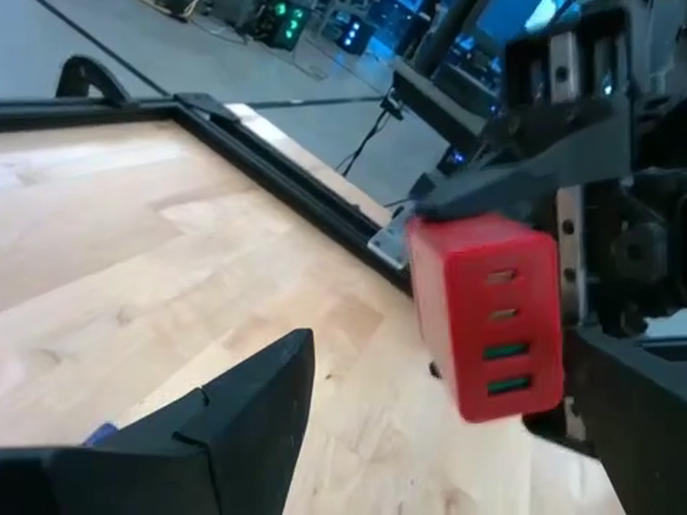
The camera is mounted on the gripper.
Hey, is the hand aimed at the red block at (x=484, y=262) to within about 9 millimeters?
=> No.
